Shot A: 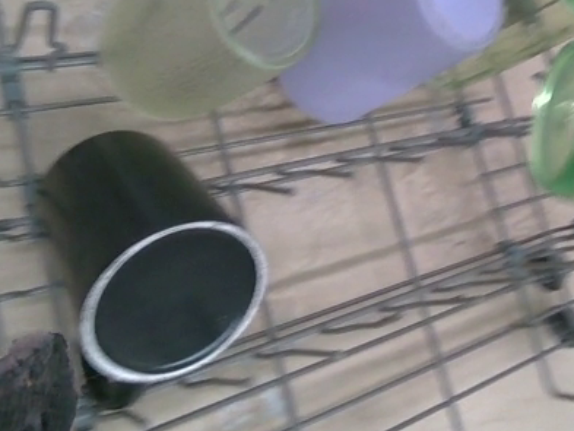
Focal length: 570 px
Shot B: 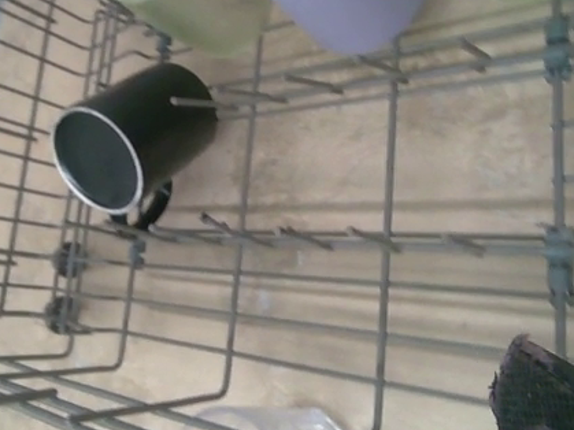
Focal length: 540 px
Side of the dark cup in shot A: left.
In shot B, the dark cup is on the left.
